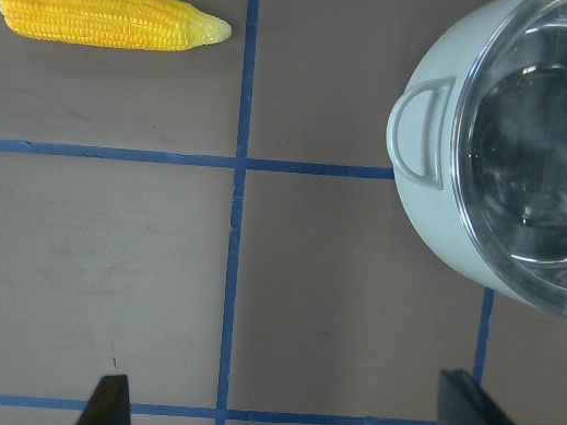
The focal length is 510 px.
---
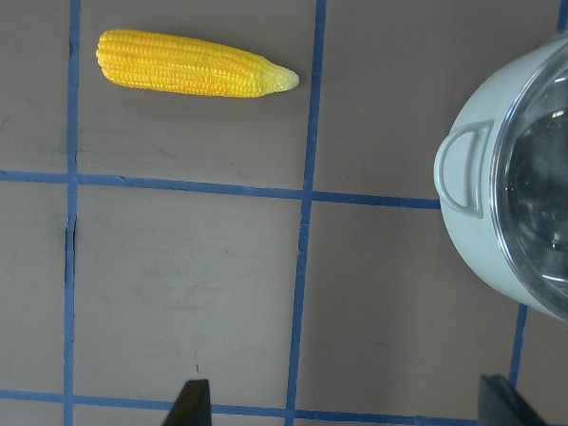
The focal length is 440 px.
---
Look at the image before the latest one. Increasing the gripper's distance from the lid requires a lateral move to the left.
